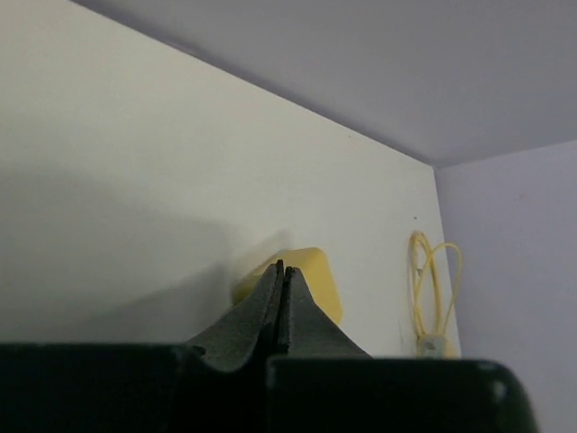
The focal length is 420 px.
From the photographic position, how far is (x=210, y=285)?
16.3 centimetres

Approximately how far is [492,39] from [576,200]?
456mm

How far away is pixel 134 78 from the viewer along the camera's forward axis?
0.481ft

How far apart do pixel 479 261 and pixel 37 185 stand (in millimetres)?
617

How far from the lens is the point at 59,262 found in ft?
0.377

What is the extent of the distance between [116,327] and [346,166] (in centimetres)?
21.0

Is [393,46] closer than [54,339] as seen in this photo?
No

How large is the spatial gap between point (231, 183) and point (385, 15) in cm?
9.4

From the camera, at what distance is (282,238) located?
0.699 feet

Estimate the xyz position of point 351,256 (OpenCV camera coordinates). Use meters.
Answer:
(0.043, 0.027, 0.284)

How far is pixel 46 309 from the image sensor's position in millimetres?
110

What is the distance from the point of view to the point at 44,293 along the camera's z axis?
11.0 centimetres

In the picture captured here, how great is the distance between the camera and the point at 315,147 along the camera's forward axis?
26.3 centimetres

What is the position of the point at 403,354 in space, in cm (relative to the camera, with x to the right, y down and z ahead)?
(9.6, 11.6, 34.6)

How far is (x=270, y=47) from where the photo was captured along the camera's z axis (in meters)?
0.187

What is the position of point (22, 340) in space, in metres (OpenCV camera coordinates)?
(-0.065, 0.030, 0.104)

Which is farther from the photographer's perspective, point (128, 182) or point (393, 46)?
point (393, 46)

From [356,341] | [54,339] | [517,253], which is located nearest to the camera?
[54,339]

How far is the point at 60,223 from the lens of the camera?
0.117 meters

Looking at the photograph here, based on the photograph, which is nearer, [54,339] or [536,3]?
[54,339]

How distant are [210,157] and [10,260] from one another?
8.7cm

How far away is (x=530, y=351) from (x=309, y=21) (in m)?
0.596

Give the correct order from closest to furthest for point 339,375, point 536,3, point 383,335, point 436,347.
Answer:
point 339,375 → point 536,3 → point 383,335 → point 436,347
